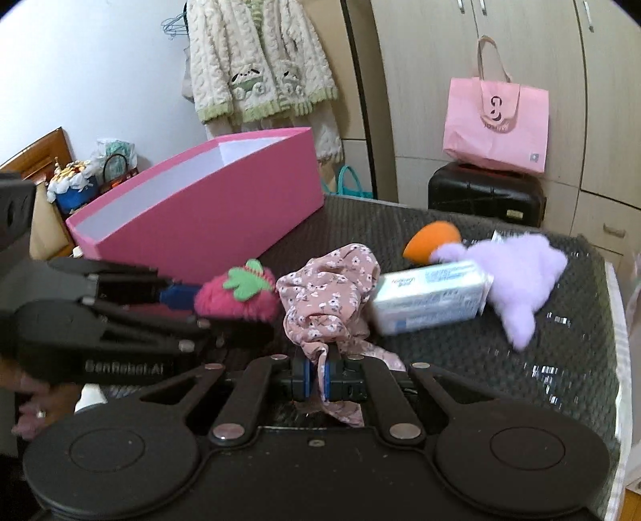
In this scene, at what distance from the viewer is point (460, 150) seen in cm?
73.0

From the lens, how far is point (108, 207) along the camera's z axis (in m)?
0.33

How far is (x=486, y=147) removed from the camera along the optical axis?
26.64 inches

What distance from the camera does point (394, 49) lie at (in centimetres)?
75.7

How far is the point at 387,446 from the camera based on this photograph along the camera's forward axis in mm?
52

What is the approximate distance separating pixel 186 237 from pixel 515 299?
0.27 metres

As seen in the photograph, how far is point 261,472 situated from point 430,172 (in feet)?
3.62

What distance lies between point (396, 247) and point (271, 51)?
1002 millimetres

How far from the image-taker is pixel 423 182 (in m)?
1.01

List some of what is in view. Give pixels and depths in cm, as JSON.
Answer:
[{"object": "orange sponge", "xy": [431, 240], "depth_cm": 24.4}, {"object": "lilac plush", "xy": [517, 272], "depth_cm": 17.6}, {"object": "white tissue pack", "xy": [429, 300], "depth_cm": 19.3}, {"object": "pink floral cloth", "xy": [329, 296], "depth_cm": 14.5}]

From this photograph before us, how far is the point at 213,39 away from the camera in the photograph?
71.3cm

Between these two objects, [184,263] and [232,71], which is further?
[232,71]

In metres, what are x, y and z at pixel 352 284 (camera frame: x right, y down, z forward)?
(0.019, 0.003, 0.155)

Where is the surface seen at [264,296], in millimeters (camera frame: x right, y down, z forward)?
(-31, 11, 180)

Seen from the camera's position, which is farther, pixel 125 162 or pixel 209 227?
pixel 125 162

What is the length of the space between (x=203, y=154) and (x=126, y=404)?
46.3cm

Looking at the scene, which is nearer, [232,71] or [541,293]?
[541,293]

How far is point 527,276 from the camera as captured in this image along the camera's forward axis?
172 millimetres
